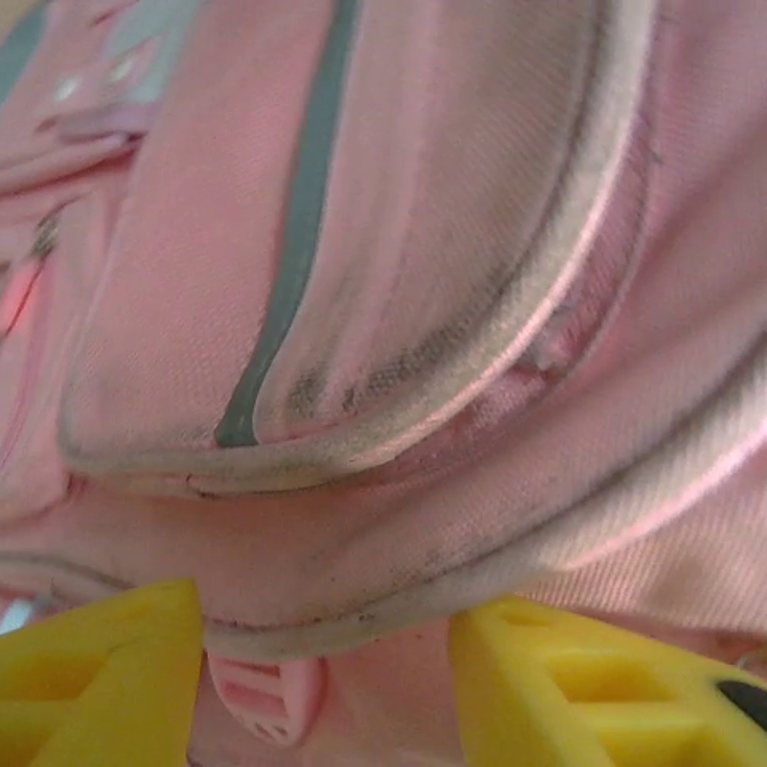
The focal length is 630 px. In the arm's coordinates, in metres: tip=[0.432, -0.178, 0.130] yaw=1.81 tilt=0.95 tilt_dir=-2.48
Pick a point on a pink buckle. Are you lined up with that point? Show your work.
Pink buckle: at (288, 687)
Going straight down, the gripper lands at: (344, 618)
Error right in the image ≈ -0.022 m
Error up in the image ≈ -0.012 m
Image right, in the arm's axes = (cos(yaw), sin(yaw)) = (cos(1.81), sin(1.81)) = (-0.237, 0.972)
Image up, in the arm's axes = (-sin(yaw), cos(yaw)) = (-0.972, -0.237)
Move = error right × image right + error up × image up = -0.022 × (-0.237, 0.972) + (-0.012) × (-0.972, -0.237) = (0.017, -0.019) m
Goal = tip + move = (0.432, -0.178) + (0.017, -0.019) = (0.449, -0.197) m
Length of the move = √(0.017² + (-0.019)²) = 0.025 m
Lined up (within 0.02 m)? 0.025 ≥ 0.02, so no
